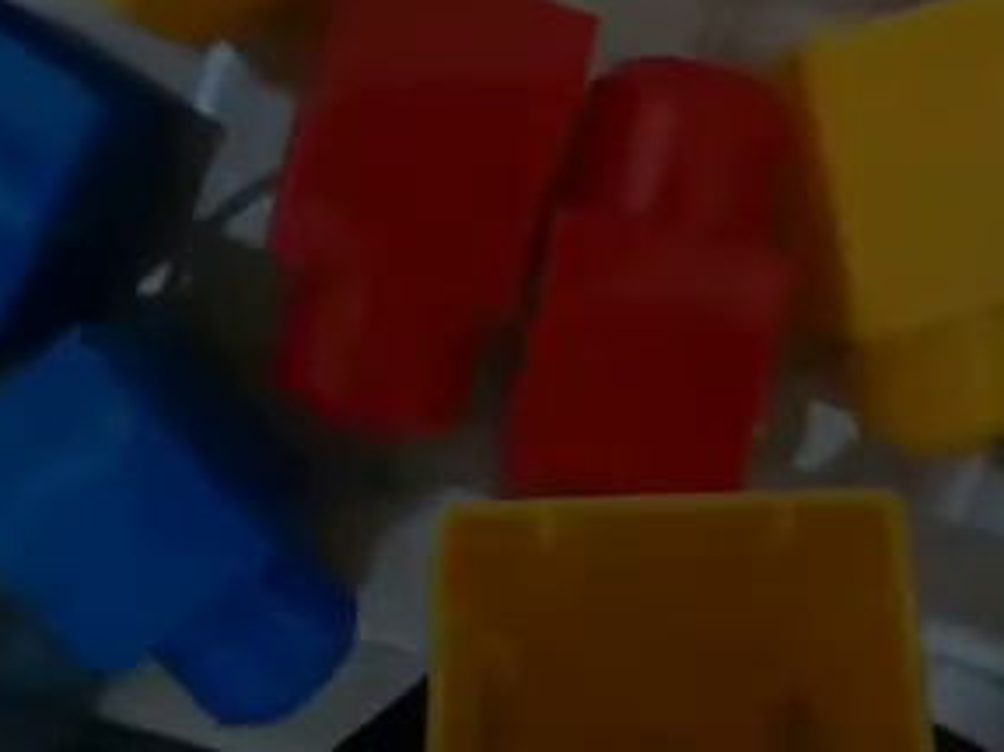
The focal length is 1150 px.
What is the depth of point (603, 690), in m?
0.071
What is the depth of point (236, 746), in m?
0.203
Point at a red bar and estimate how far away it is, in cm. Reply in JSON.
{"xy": [453, 61], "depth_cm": 13.5}
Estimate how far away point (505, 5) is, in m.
0.134
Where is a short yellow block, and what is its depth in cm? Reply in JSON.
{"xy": [928, 89], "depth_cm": 13.8}
